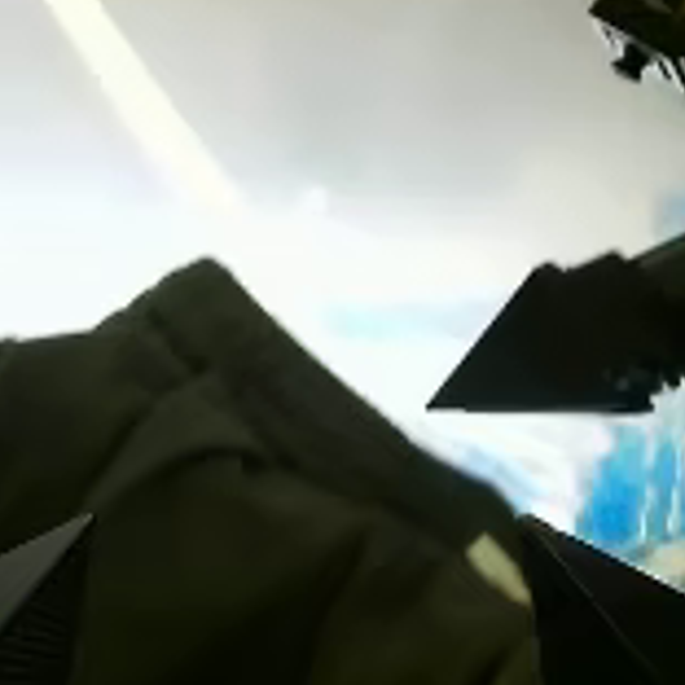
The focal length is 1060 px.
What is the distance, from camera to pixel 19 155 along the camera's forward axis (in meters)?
0.511

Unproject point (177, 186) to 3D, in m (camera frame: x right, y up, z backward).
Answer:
(-0.085, 0.081, -0.546)

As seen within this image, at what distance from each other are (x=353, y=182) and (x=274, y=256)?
9.1cm

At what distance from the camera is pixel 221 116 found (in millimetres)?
596

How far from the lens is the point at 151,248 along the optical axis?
51.1cm

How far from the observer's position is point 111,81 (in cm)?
57.4

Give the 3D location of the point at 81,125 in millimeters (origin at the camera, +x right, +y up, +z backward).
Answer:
(-135, 113, -543)

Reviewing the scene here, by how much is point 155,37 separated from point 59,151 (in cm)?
12.7

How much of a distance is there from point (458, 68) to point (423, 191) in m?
0.146

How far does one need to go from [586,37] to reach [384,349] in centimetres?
42.2

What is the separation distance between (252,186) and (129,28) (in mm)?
129

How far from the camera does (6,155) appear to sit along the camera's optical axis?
1.663ft

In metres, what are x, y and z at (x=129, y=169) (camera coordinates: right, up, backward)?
(-0.109, 0.089, -0.538)

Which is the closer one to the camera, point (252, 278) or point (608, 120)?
point (252, 278)

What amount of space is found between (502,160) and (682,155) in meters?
0.179

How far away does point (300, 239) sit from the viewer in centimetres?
56.2

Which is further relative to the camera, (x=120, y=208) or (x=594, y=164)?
(x=594, y=164)

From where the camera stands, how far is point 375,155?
63.4 cm

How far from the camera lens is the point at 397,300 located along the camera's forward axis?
565mm

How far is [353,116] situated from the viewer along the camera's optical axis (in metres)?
0.650
